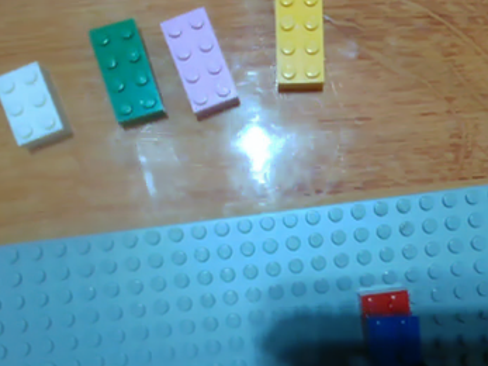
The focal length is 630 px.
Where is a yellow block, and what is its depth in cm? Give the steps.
Location: (298, 0)
Endpoints: (277, 38), (322, 38)
Size in pixels = 322 - 277 = 45 px
Actual size ~ 1.5 cm
Depth = focal length * actual size / size in pixels = 630 * 1.5 / 45 = 21.0 cm
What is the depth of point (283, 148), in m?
0.225
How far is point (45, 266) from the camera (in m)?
0.220
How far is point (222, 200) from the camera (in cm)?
22.4
